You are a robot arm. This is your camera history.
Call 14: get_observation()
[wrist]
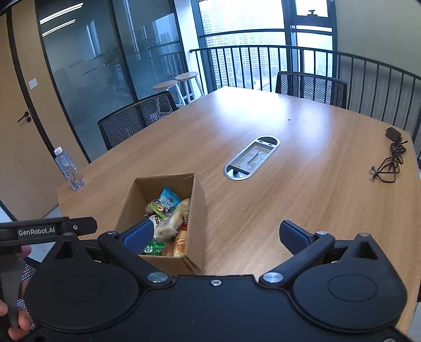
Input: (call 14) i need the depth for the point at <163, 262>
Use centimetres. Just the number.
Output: 28.6
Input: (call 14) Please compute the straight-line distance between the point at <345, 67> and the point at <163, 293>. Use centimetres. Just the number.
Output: 181.4
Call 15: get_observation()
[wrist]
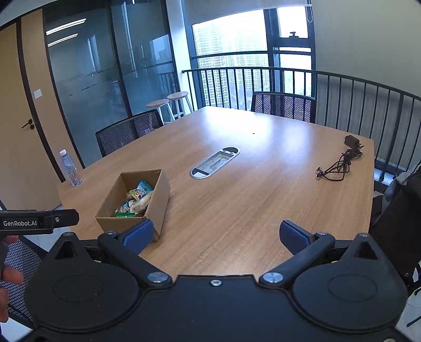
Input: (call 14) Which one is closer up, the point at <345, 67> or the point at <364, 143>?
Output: point at <364, 143>
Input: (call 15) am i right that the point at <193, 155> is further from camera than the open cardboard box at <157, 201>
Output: Yes.
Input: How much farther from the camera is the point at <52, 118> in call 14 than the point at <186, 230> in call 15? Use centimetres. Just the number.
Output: 86.1
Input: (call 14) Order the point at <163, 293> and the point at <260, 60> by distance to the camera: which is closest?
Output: point at <163, 293>
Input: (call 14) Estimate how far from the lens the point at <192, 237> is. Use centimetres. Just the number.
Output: 31.9
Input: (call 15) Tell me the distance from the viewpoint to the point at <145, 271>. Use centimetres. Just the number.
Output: 6.0
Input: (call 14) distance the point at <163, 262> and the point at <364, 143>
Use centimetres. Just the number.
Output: 74.3
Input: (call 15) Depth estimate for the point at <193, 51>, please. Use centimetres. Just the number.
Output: 245.3
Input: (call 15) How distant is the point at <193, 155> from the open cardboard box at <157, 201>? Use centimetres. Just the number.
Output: 36.9
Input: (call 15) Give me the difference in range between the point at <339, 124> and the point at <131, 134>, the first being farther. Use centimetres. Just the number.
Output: 33.9
